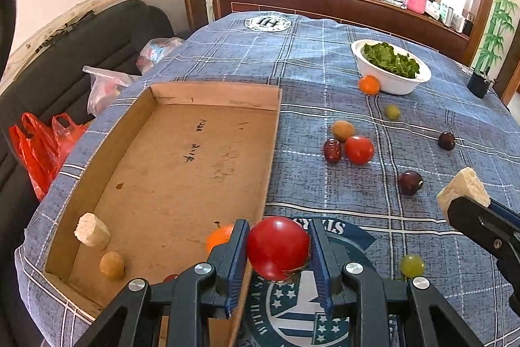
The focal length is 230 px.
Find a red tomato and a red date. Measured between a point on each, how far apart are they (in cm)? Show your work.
Red tomato: pixel (277, 245), depth ≈ 9.9 cm
Red date: pixel (332, 152), depth ≈ 24.1 cm
Gap across the image ≈ 7.9 cm
Depth gap = 24.1 - 9.9 = 14.2 cm
Total distance = sqrt(gap across the image^2 + depth gap^2) = sqrt(7.9^2 + 14.2^2) = 16.2 cm
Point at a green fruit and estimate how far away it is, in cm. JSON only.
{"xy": [412, 265], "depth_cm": 16.1}
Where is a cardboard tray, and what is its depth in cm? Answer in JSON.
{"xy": [186, 162], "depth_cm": 24.3}
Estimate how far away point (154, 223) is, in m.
0.20
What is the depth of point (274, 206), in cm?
21.5
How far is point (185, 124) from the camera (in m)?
0.28
